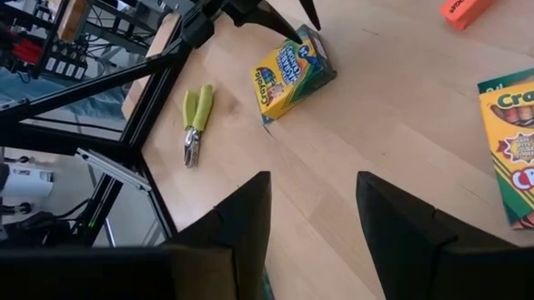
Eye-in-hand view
Operator: What 3D move, in the hand's own frame, puts the fingertips on the yellow-and-green cardboard crayon box seen at (294, 72) in cm? Digits only. Use signs: + is right and down and forward.
Robot: [-0.6, -0.2, 25.6]
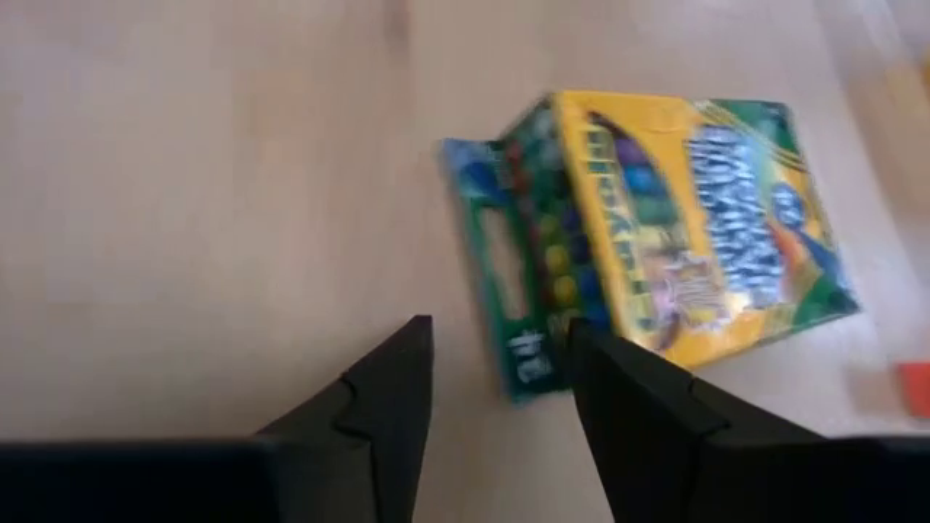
Operator: What 3D move, in the hand's own frame, puts the fingertips on the box seen at (650, 188) in cm? Digits only. Use signs: + is right and down and forward.
Robot: [3.4, -3.2, 1.6]
